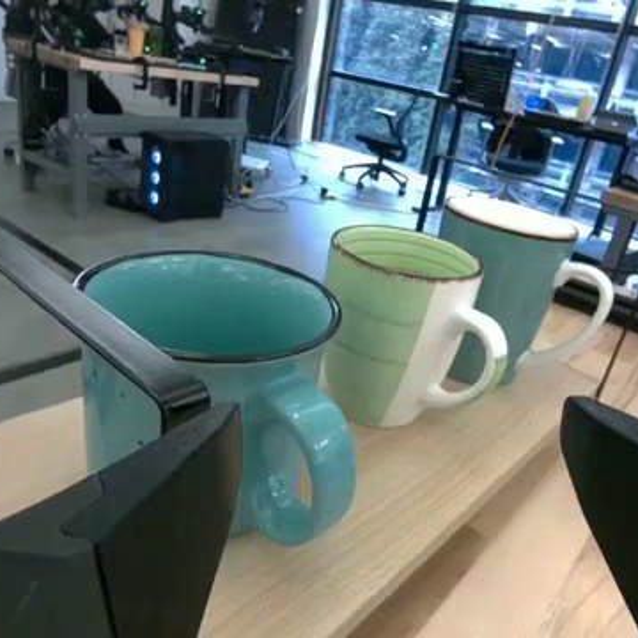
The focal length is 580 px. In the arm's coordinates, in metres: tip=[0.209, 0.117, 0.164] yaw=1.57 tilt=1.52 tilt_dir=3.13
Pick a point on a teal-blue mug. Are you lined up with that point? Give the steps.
Teal-blue mug: pixel (241, 318)
Going straight down, the gripper lands: below the picture
Offset right in the picture: about -0.052 m
Offset up in the picture: about 0.173 m
Picture right, in the arm's axes = (cos(yaw), sin(yaw)) = (cos(1.57), sin(1.57)) = (0.001, 1.000)
Picture up, in the arm's axes = (-sin(yaw), cos(yaw)) = (-1.000, 0.001)
Move = offset right * picture right + offset up * picture up = -0.052 * (0.001, 1.000) + 0.173 * (-1.000, 0.001) = (-0.173, -0.052) m
Target = tip + move = (0.209, 0.117) + (-0.173, -0.052) = (0.036, 0.065) m
Length of the move = sqrt((-0.173)^2 + (-0.052)^2) = 0.181 m
Lined up (within 0.02 m)? 0.181 >= 0.02, so no
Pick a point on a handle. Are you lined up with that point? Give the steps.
Handle: pixel (470, 319)
Going straight down, the gripper lands: below the picture
Offset right in the picture: about 0.067 m
Offset up in the picture: about 0.194 m
Picture right, in the arm's axes = (cos(yaw), sin(yaw)) = (cos(1.57), sin(1.57)) = (0.001, 1.000)
Picture up, in the arm's axes = (-sin(yaw), cos(yaw)) = (-1.000, 0.001)
Move = offset right * picture right + offset up * picture up = 0.067 * (0.001, 1.000) + 0.194 * (-1.000, 0.001) = (-0.194, 0.067) m
Target = tip + move = (0.209, 0.117) + (-0.194, 0.067) = (0.015, 0.184) m
Length of the move = sqrt((-0.194)^2 + 0.067^2) = 0.205 m
Lined up (within 0.02 m)? 0.205 >= 0.02, so no
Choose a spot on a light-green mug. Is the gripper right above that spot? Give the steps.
Light-green mug: pixel (403, 277)
Going straight down, the gripper lands: below the picture
Offset right in the picture: about 0.025 m
Offset up in the picture: about 0.189 m
Picture right, in the arm's axes = (cos(yaw), sin(yaw)) = (cos(1.57), sin(1.57)) = (0.001, 1.000)
Picture up, in the arm's axes = (-sin(yaw), cos(yaw)) = (-1.000, 0.001)
Move = offset right * picture right + offset up * picture up = 0.025 * (0.001, 1.000) + 0.189 * (-1.000, 0.001) = (-0.189, 0.025) m
Target = tip + move = (0.209, 0.117) + (-0.189, 0.025) = (0.020, 0.142) m
Length of the move = sqrt((-0.189)^2 + 0.025^2) = 0.191 m
Lined up (within 0.02 m)? 0.191 >= 0.02, so no
